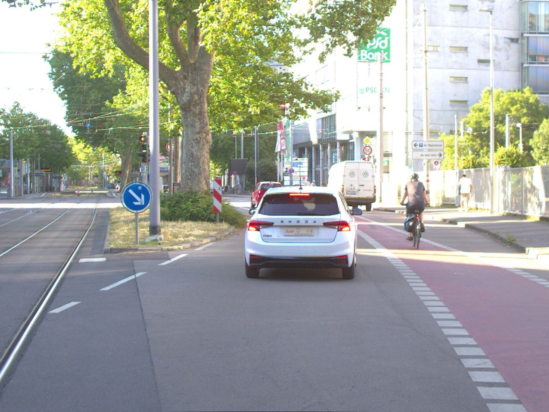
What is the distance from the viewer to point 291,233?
688 inches

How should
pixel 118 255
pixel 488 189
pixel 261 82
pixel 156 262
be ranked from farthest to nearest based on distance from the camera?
pixel 488 189, pixel 261 82, pixel 118 255, pixel 156 262

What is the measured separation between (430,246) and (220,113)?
20164 millimetres

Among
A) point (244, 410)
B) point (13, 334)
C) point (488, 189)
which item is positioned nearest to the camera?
point (244, 410)

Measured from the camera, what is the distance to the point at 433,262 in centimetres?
2294

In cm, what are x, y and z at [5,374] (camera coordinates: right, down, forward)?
(-217, 135, 946)

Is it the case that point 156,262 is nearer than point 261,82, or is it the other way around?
point 156,262

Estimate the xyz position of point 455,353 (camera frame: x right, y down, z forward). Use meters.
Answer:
(1.64, 1.33, 10.70)

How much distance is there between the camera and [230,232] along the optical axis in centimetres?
3126

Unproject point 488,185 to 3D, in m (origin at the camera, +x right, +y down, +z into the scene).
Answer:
(10.40, -1.00, 57.40)

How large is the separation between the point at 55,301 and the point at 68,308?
1235mm

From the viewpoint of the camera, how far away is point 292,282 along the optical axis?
58.4 feet

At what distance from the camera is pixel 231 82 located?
44.0 metres

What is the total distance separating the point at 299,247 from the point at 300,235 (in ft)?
0.68

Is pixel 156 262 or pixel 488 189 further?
pixel 488 189

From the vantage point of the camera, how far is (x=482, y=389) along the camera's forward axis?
8778 mm

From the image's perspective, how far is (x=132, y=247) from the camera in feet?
81.1

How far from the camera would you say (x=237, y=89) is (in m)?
43.7

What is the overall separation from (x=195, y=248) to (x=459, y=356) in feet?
50.7

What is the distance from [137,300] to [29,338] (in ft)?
10.9

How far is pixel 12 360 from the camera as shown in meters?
10.1

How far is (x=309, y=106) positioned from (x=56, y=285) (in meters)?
32.7

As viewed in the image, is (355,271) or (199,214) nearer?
(355,271)
